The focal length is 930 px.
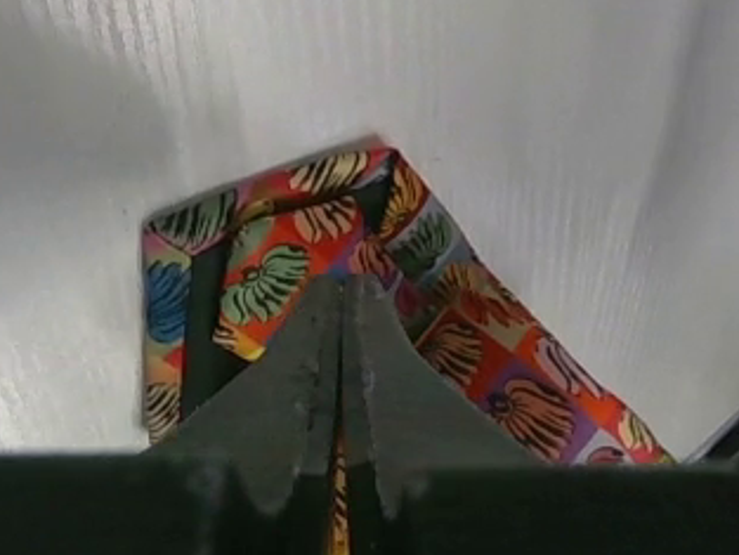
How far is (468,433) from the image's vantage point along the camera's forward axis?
8.7cm

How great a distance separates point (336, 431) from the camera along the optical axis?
0.091m

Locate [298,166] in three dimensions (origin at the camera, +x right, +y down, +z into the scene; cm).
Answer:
(-1.4, -2.2, 17.6)

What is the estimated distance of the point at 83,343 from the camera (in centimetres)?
16.9

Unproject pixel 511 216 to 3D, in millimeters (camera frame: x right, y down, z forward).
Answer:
(37, -17, 241)

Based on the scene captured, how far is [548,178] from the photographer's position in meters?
0.242

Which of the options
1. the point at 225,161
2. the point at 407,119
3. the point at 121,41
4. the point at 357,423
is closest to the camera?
the point at 357,423

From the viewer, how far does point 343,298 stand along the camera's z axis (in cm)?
13.3

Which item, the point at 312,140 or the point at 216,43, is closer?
the point at 216,43

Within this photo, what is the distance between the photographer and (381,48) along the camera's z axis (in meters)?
0.172

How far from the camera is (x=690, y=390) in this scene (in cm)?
43.3

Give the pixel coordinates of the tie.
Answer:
(275, 260)

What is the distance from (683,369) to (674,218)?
0.118 meters

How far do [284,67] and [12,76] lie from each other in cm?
4.9

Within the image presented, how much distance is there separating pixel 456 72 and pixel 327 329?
3.63 inches

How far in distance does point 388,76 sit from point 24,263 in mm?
77

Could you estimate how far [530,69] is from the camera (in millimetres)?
208

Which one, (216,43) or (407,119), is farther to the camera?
(407,119)
